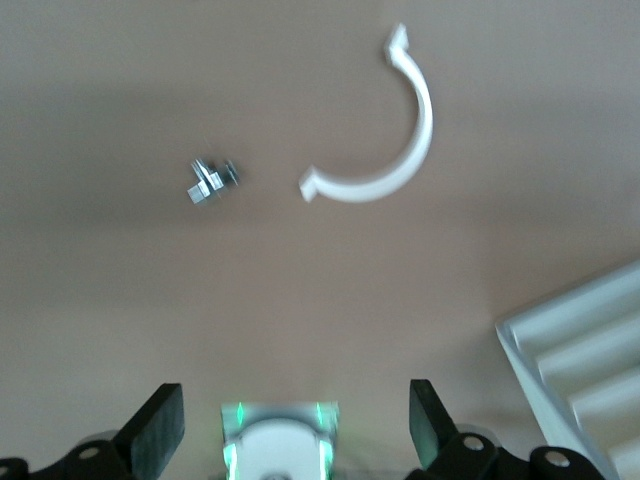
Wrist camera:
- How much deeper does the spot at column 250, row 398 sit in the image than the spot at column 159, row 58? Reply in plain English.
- Just about 237 mm.
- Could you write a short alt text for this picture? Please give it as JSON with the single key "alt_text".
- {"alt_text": "A robot gripper above a plain surface with a white curved piece, a small shiny metal part and a pale ridged tray or rack."}
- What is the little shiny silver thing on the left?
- A small metal fitting, roughly cross-shaped
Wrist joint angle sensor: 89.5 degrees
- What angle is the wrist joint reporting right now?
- The wrist joint is reporting 89.5 degrees.
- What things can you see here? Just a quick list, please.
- White curved piece, small metal part, pale ridged tray or rack, black gripper fingers
